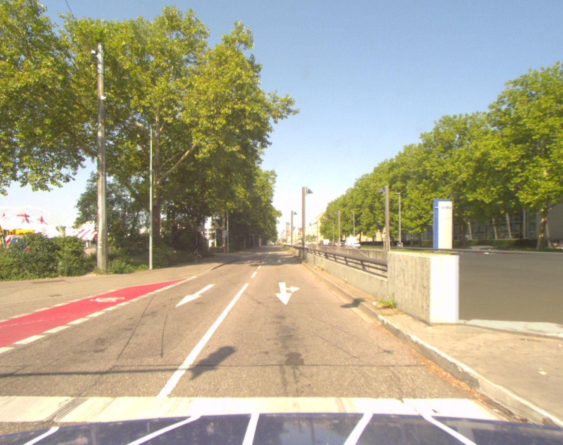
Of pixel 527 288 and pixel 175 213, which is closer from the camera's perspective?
pixel 527 288

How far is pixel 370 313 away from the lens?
22.6 ft

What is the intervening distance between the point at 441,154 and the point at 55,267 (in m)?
44.5

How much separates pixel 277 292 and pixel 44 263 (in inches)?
442

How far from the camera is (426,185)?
44764mm

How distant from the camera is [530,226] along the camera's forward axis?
202 feet

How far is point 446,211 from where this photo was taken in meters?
39.7

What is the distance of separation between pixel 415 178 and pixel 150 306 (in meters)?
56.0

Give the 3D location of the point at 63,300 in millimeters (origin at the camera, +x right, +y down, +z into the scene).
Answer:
(-7362, 2602, 10481)

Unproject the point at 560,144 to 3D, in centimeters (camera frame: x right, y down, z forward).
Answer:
(1765, -489, 2331)

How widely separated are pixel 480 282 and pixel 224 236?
46380 millimetres

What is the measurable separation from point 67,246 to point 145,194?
5.51m

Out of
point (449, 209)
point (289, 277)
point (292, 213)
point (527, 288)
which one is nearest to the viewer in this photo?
point (527, 288)

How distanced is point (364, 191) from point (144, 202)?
64090 mm

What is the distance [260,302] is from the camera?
946 cm

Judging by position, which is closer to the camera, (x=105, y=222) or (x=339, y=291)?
(x=339, y=291)

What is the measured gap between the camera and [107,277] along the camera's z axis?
1575 centimetres

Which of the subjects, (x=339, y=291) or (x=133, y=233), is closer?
(x=339, y=291)

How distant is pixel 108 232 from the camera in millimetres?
18994

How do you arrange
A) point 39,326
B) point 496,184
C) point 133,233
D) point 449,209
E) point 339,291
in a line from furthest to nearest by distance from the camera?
point 449,209 → point 496,184 → point 133,233 → point 339,291 → point 39,326

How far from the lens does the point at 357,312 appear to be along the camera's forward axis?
24.5 ft

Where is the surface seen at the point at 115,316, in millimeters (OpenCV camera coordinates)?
(-4113, 2293, 7738)

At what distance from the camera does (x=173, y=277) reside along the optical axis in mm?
16700
